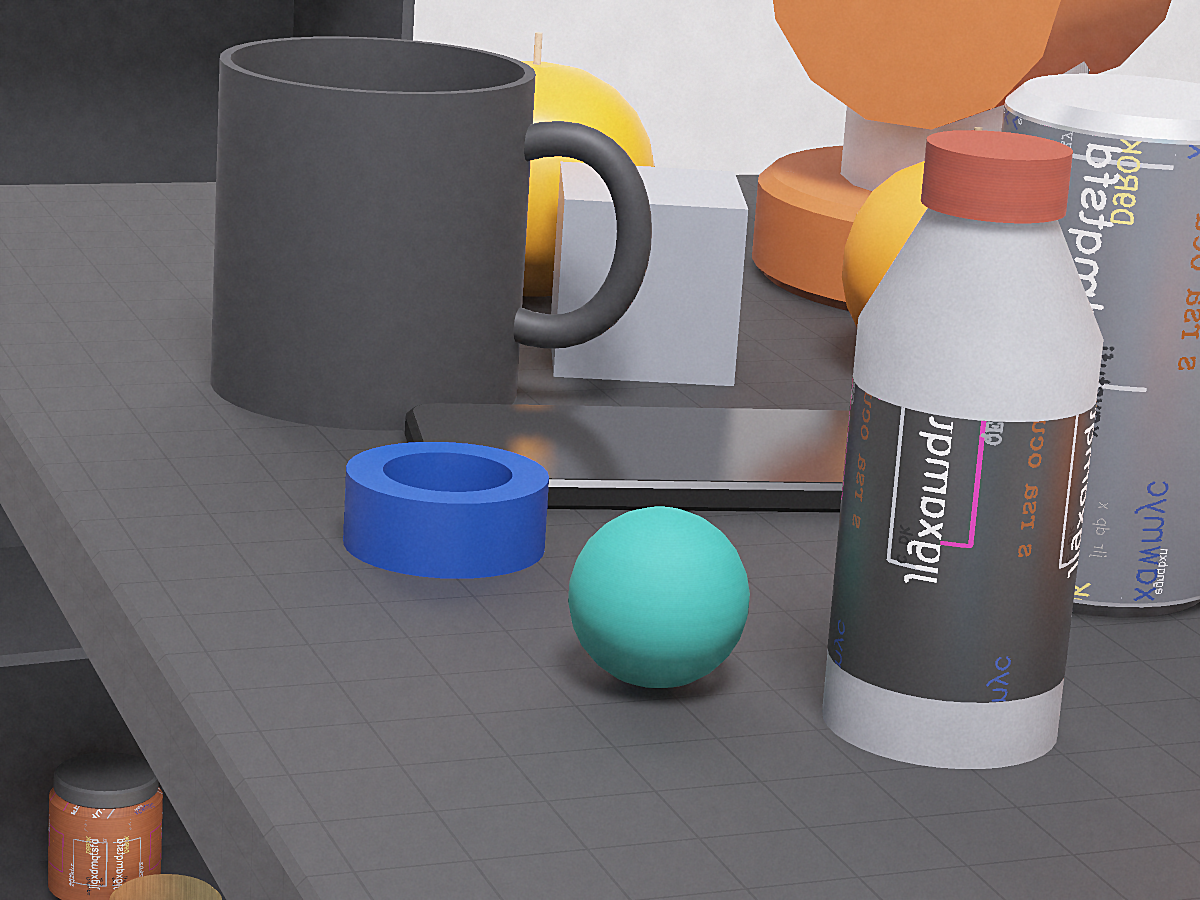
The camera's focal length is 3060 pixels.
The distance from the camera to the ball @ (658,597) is 0.651 m.
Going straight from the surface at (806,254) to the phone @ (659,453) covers 0.218 m.
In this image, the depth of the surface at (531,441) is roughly 0.819 m.
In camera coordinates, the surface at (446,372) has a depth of 0.850 m.
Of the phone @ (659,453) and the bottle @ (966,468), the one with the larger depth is the phone.
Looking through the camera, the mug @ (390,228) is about 0.831 m away.
